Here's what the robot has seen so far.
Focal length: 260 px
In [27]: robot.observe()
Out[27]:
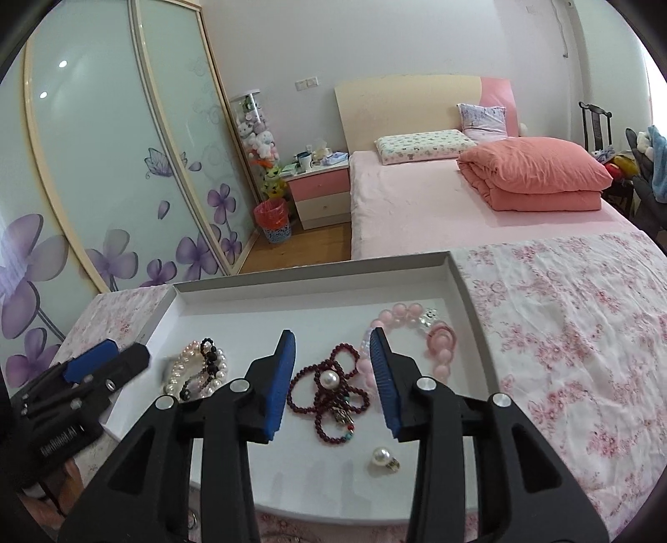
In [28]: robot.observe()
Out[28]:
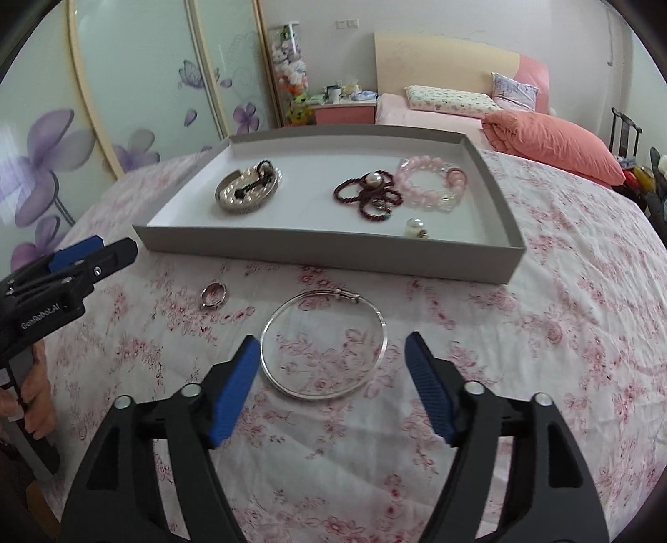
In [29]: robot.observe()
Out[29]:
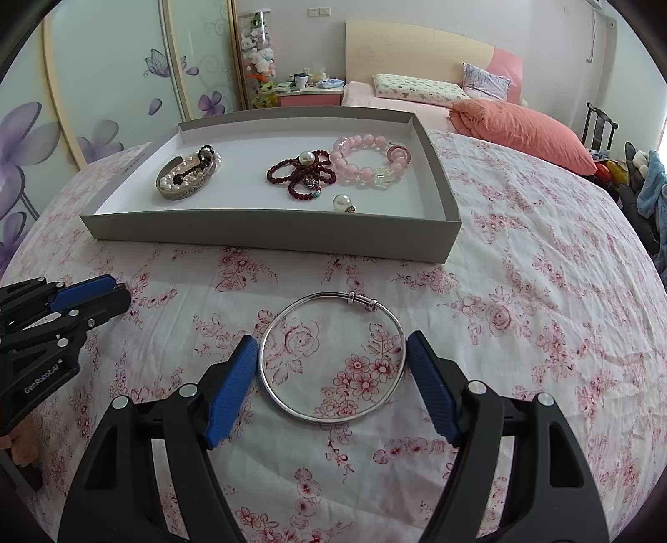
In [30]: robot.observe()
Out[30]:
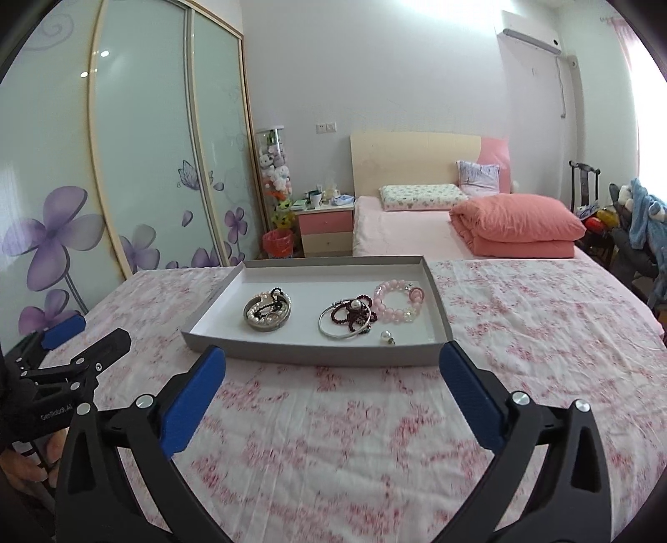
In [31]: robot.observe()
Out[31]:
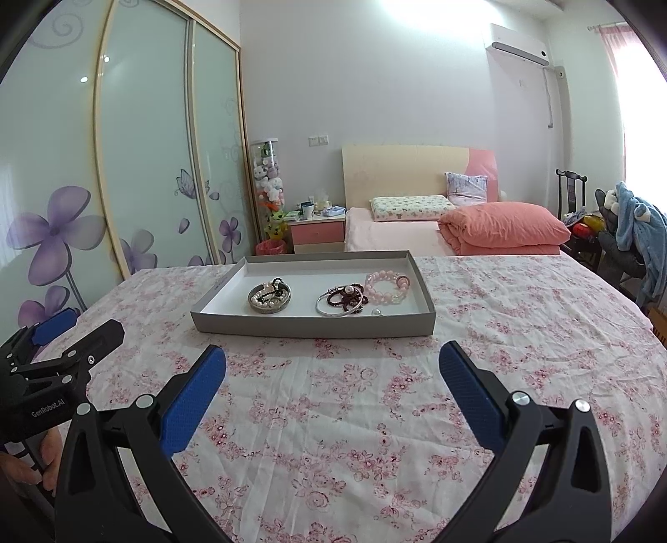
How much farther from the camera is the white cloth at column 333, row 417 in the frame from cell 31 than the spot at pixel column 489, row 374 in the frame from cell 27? 8 cm
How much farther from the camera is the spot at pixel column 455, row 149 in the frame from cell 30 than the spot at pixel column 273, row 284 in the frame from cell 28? 171 cm
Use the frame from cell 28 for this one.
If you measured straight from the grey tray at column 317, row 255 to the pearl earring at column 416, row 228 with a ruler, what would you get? 8 cm
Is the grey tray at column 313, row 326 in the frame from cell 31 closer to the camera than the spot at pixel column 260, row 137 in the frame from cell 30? Yes
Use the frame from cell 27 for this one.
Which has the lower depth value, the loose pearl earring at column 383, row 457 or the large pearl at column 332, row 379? The loose pearl earring
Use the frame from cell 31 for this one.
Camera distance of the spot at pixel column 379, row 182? 214 cm
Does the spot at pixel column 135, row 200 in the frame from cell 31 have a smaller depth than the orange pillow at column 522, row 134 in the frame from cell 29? No
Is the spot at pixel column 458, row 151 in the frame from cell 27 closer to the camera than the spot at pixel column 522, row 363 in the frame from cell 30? No
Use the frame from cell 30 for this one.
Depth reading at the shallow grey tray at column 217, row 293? 38 cm
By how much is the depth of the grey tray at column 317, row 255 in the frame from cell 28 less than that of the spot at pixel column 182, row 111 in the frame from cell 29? 95 cm
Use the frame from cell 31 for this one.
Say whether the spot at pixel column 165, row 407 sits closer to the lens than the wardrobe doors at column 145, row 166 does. Yes
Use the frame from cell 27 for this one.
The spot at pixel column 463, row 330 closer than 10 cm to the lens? No
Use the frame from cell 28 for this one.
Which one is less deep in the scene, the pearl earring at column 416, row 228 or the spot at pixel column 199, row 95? The pearl earring at column 416, row 228
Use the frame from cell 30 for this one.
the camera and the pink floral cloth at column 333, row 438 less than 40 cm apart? Yes
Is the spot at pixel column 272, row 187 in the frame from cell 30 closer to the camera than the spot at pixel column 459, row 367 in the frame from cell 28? No
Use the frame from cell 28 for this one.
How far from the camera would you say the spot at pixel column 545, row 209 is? 20 cm
